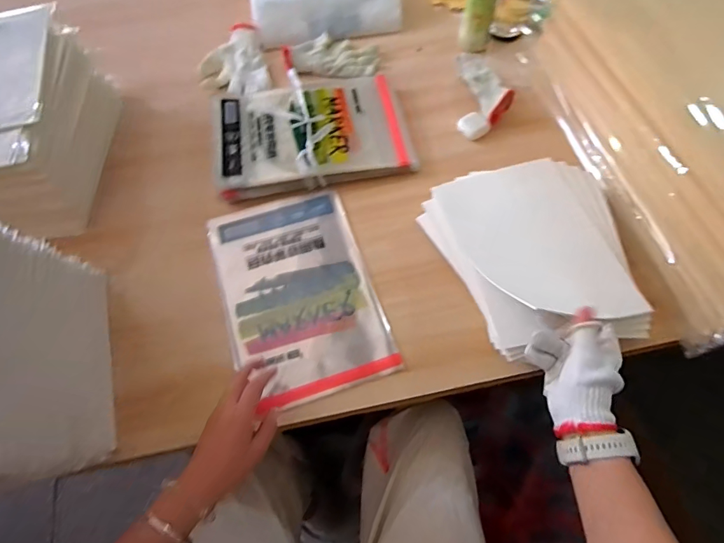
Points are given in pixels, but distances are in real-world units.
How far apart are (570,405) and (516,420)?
559 millimetres

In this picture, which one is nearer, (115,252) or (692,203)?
(692,203)

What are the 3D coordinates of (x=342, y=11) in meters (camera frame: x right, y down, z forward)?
(-0.039, -0.526, 0.861)

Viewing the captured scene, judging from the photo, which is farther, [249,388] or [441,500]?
[441,500]

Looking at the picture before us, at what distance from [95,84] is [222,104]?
22.2 centimetres

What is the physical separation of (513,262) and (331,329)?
0.27 m

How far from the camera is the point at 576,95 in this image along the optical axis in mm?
662

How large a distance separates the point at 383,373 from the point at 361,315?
0.09m

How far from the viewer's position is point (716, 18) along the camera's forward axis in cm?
64.1

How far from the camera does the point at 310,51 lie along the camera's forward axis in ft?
2.80

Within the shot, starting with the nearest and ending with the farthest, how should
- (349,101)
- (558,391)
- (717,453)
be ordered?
(558,391) → (349,101) → (717,453)

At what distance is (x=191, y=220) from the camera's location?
2.690 ft

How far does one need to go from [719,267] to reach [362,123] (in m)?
0.55

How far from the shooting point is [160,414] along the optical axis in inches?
22.50

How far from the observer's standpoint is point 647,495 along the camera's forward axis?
1.204 ft

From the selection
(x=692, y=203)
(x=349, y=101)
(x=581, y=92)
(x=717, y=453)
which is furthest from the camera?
(x=717, y=453)

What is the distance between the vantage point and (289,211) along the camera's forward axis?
691 mm

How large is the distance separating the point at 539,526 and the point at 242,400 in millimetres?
738

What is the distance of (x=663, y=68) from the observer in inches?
22.96

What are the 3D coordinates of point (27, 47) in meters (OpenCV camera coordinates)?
(-0.737, -0.493, 0.936)

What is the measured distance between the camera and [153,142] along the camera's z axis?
79.1 cm

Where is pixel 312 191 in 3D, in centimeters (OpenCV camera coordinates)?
(-8.1, -13.1, 70.0)

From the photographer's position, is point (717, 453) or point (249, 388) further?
point (717, 453)
